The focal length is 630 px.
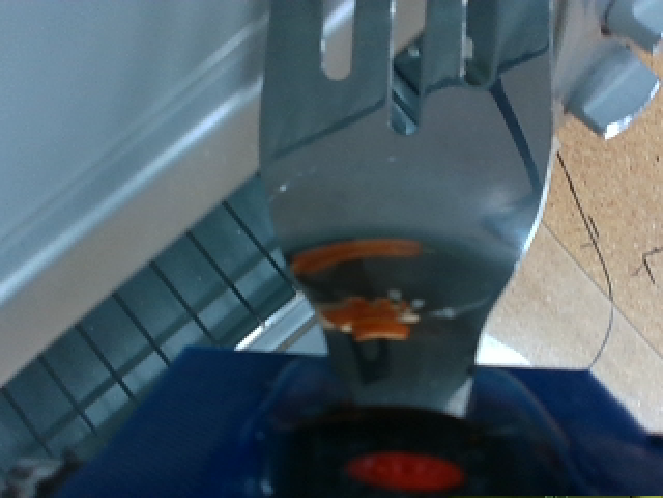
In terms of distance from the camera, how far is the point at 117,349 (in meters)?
0.243

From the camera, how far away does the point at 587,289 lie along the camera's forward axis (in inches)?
14.69

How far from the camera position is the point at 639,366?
0.365 meters

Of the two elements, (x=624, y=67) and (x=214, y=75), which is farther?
(x=624, y=67)

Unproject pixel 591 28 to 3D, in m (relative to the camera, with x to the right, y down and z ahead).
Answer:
(0.087, -0.076, 0.222)

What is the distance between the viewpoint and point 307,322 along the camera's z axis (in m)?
0.290

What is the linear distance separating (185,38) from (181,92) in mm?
12

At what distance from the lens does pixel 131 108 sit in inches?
5.35

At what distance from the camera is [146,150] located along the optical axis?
13.6 cm

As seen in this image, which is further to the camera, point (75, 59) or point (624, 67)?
point (624, 67)

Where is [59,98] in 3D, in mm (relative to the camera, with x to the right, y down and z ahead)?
(-60, -32, 136)

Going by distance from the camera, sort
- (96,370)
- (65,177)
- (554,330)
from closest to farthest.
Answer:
(65,177), (96,370), (554,330)

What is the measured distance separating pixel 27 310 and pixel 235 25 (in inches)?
3.01

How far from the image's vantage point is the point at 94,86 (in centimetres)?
13.6

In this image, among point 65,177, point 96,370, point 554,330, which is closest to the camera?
point 65,177

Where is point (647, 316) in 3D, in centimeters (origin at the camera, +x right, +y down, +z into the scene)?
(17.7, 4.0, 37.0)

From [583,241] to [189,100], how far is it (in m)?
0.300

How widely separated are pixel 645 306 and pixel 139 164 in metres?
0.325

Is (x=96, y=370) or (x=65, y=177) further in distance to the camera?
(x=96, y=370)

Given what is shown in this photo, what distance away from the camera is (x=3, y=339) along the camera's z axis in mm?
139

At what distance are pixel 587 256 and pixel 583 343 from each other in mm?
51

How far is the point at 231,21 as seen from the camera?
138 millimetres
